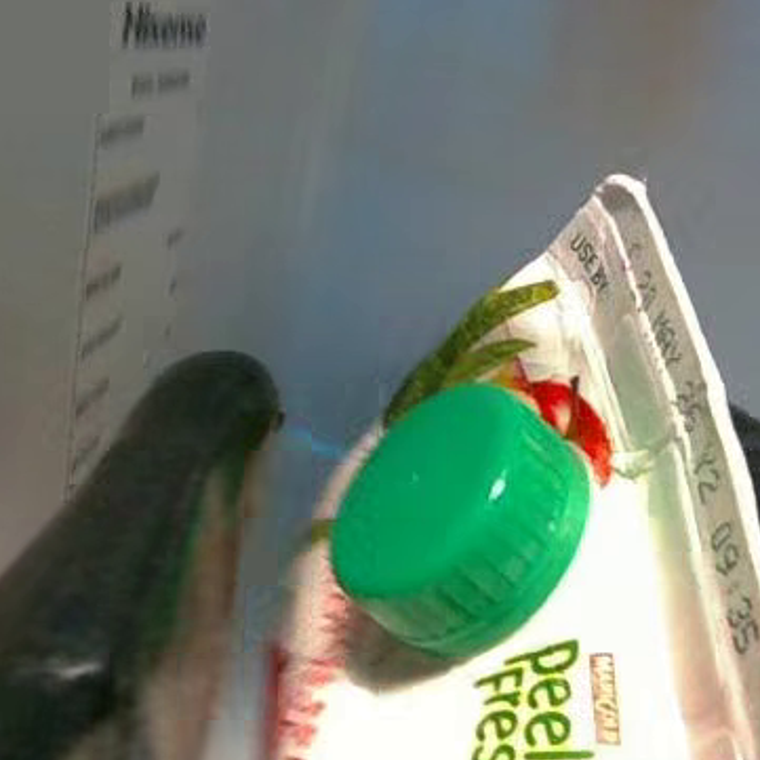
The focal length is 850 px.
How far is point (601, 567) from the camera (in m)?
0.075
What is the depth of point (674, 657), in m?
0.067
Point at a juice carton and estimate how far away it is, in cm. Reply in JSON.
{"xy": [590, 706], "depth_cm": 6.9}
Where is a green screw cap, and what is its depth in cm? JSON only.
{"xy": [460, 516], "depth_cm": 7.5}
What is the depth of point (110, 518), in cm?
6.6
